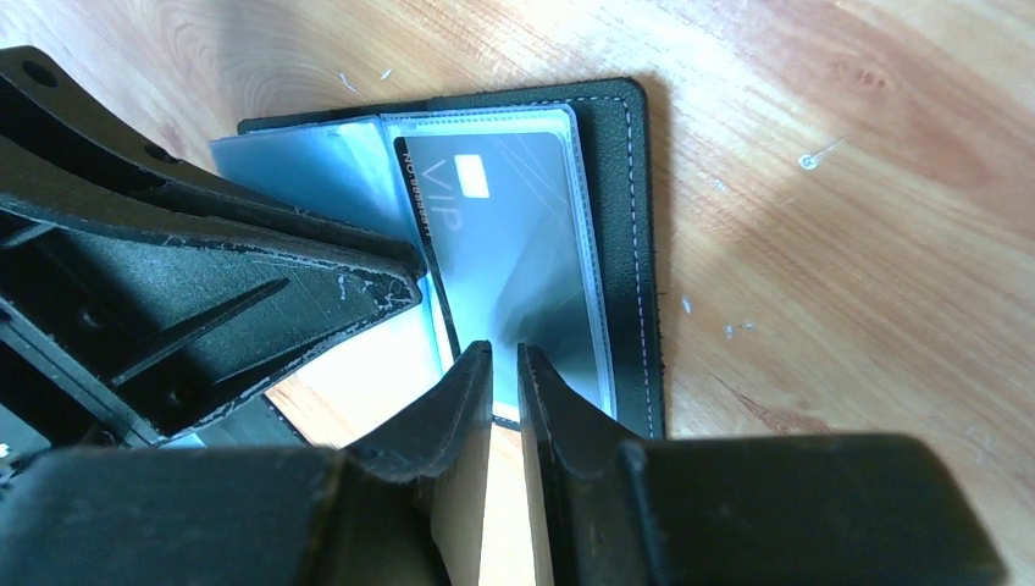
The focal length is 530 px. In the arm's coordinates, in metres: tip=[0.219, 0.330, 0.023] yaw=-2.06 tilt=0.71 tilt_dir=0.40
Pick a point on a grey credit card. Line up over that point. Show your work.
Grey credit card: pixel (504, 226)
Going straight down, the gripper lands at: (504, 343)
Error right in the picture ≈ 0.003 m
Error up in the picture ≈ 0.038 m
Picture right, in the arm's axes = (cos(yaw), sin(yaw)) = (cos(-2.06), sin(-2.06)) = (-0.470, -0.883)
Picture up, in the arm's axes = (-sin(yaw), cos(yaw)) = (0.883, -0.470)
Move = error right · picture right + error up · picture up = 0.003 · (-0.470, -0.883) + 0.038 · (0.883, -0.470) = (0.032, -0.021) m
New position = tip + move = (0.219, 0.330) + (0.032, -0.021) = (0.251, 0.309) m
Length of the move = √(0.032² + (-0.021)²) = 0.038 m
Lined up to begin with (within 0.02 m)? 0.038 ≥ 0.02, so no
